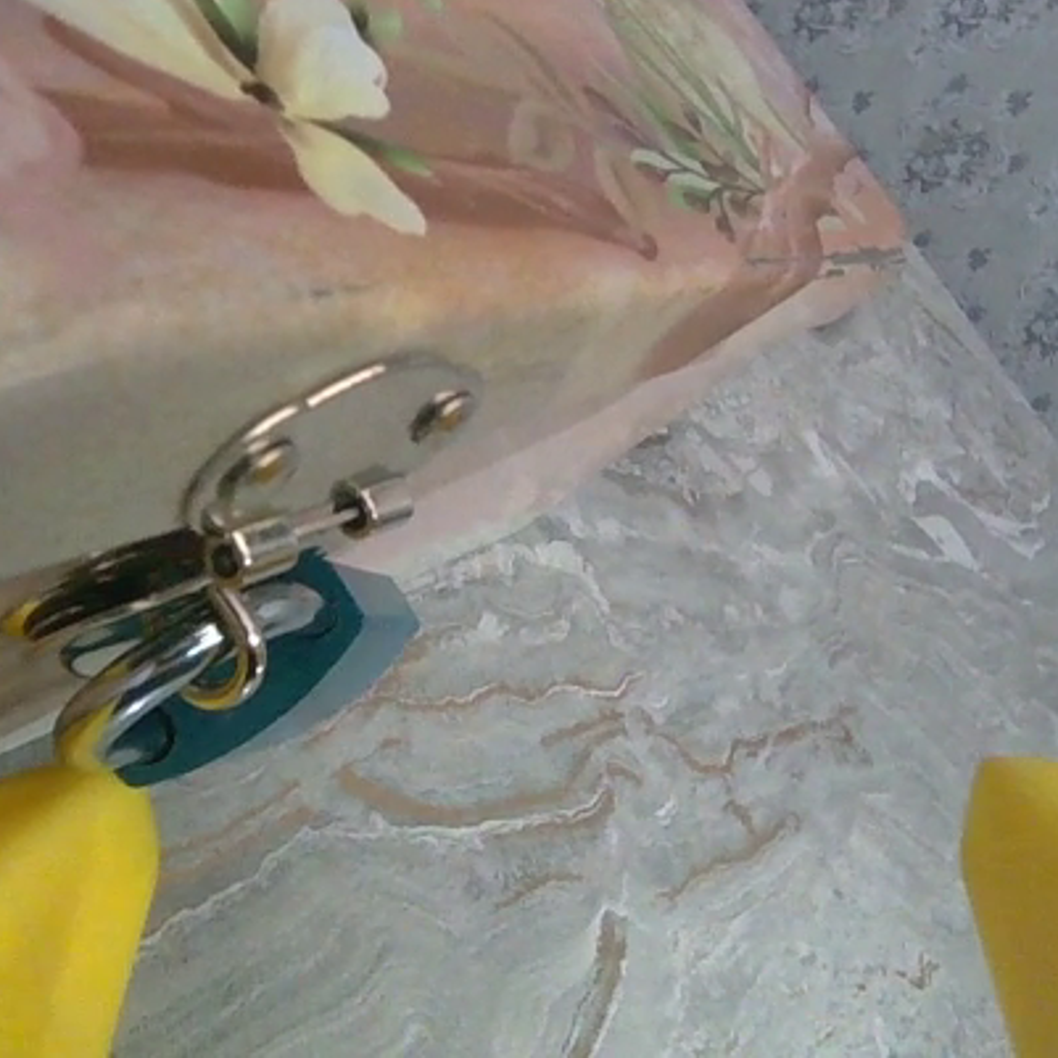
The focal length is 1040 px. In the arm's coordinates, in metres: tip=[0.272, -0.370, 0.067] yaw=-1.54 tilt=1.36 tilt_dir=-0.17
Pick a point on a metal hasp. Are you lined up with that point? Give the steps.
Metal hasp: at (188, 608)
Where the gripper would land, going straight down: (267, 971)
Offset right in the image: about -0.039 m
Offset up in the image: about 0.001 m
Image right, in the arm's axes = (cos(yaw), sin(yaw)) = (cos(-1.54), sin(-1.54)) = (0.031, -1.000)
Image up, in the arm's axes = (-sin(yaw), cos(yaw)) = (1.000, 0.031)
Move = offset right * image right + offset up * image up = -0.039 * (0.031, -1.000) + 0.001 * (1.000, 0.031) = (0.000, 0.039) m
Goal = tip + move = (0.272, -0.370) + (0.000, 0.039) = (0.272, -0.331) m
Distance to move = sqrt(0.000^2 + 0.039^2) = 0.039 m
Lined up (within 0.02 m)? 0.039 >= 0.02, so no
